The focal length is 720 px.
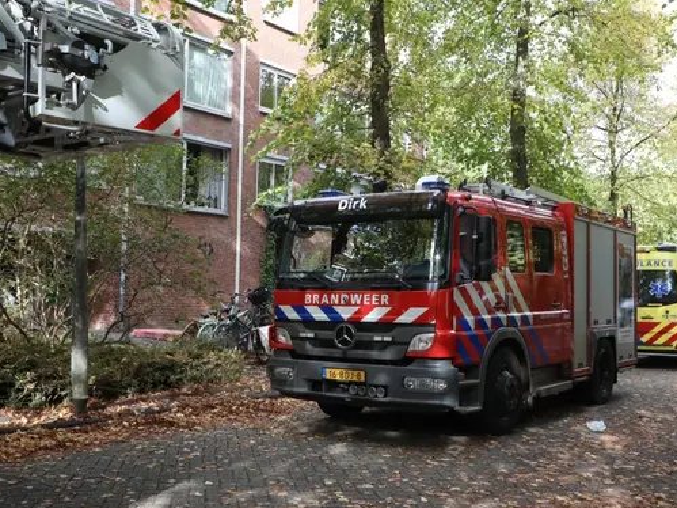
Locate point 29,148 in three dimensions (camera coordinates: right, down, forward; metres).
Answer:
(-2.58, -0.88, 5.90)

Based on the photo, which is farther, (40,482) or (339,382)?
(339,382)

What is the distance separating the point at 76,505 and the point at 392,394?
3.25 metres

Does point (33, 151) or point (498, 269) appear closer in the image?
point (33, 151)

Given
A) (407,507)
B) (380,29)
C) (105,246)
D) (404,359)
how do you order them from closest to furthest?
(407,507) < (404,359) < (105,246) < (380,29)

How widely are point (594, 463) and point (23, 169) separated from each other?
286 inches

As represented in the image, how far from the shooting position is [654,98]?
25.3m

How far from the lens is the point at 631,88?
81.6ft

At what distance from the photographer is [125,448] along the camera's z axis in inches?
276

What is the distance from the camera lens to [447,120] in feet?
56.3

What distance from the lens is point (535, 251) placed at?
881 centimetres

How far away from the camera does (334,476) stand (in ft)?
20.3

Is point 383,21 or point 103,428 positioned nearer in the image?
point 103,428

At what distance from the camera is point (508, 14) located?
1623 cm

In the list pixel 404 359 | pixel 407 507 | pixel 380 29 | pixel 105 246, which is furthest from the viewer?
pixel 380 29

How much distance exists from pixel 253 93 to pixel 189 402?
45.5ft

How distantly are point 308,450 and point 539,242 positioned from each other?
3878 mm

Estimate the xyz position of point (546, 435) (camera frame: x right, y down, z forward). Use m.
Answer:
(2.37, 2.07, 8.30)

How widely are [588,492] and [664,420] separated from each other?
4.23m

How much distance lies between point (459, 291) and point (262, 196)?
10.9 metres

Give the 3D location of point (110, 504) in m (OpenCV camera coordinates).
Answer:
(-1.68, 1.84, 5.17)

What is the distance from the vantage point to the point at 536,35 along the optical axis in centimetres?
1632

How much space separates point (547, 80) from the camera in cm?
1735
